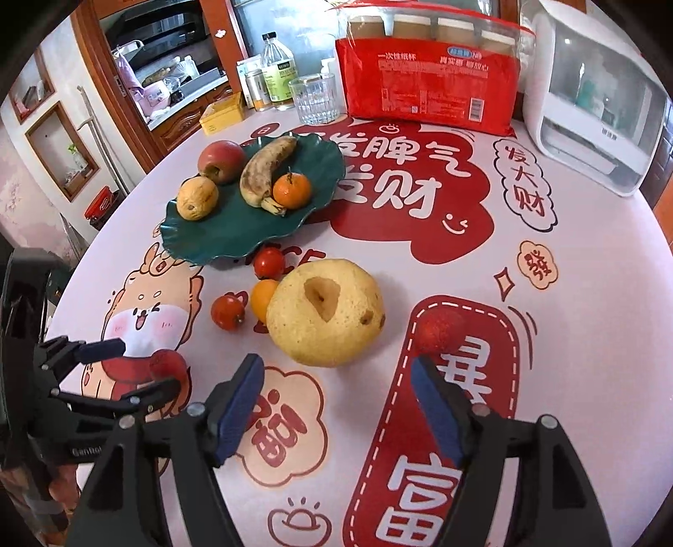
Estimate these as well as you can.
(1) how far is point column 458, row 268 from point column 238, row 421 in real life
Solution: around 19.5 centimeters
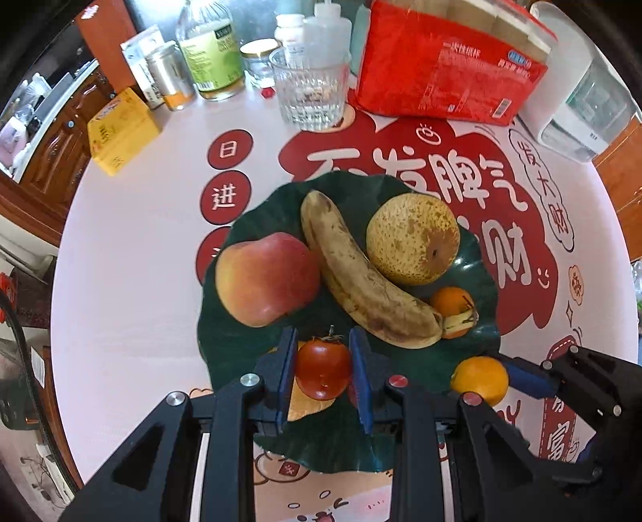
(2) how far is point column 235, row 316 from point column 145, row 408 in real life
Solution: around 15.7 centimeters
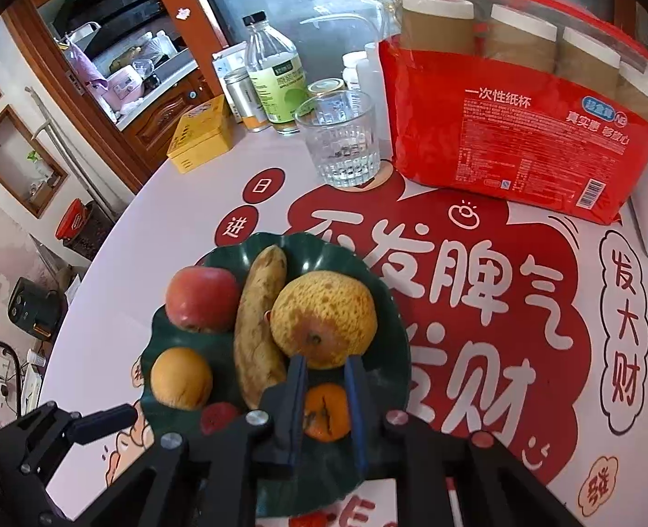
(3) how far is point column 250, row 205 from point column 514, row 489 in real life
Solution: around 34.5 centimeters
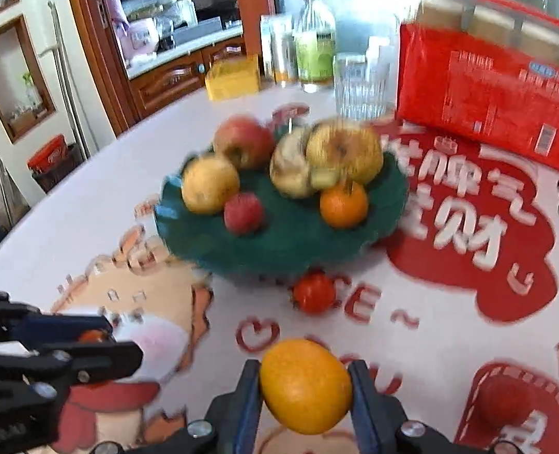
(4) how far is point column 467, row 193 from point column 549, row 245 in real life
Solution: around 10.6 centimeters
